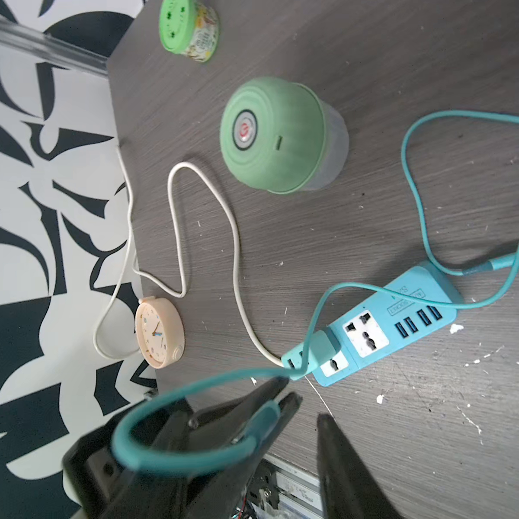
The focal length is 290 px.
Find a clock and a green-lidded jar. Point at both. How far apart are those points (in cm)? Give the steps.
Clock: pixel (160, 330), depth ≈ 55.5 cm
Green-lidded jar: pixel (189, 20), depth ≈ 35.6 cm
Offset in the image plane ≈ 41.2 cm
Depth offset = 55.5 - 35.6 = 19.9 cm
Distance = √(offset in the image plane² + depth offset²) = √(41.2² + 19.9²) = 45.8 cm
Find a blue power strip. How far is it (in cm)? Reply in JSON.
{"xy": [388, 321], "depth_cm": 25.8}
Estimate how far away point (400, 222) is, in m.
0.270
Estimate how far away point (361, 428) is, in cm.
32.5
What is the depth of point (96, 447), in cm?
15.2
